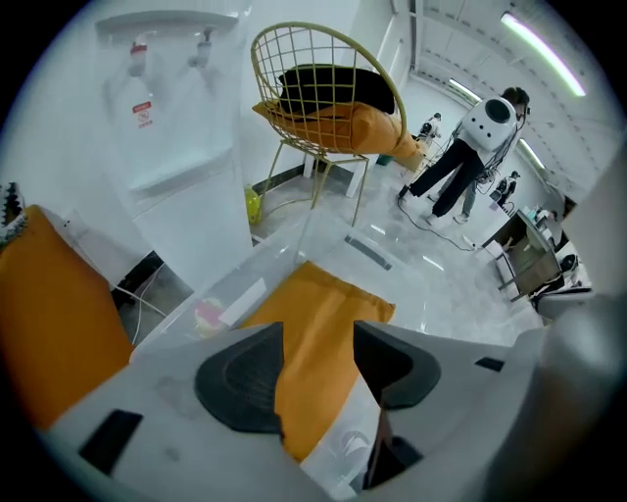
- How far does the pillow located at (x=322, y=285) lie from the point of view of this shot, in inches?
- Somewhere near 18.7 in.
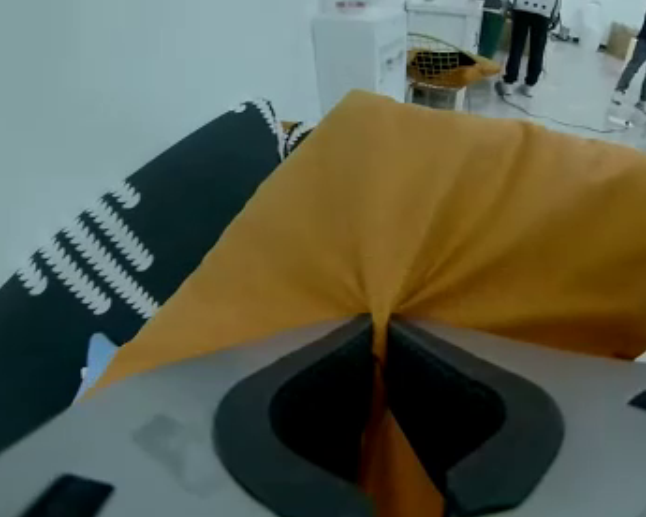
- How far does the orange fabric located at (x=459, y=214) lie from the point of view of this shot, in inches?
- Somewhere near 5.4 in.
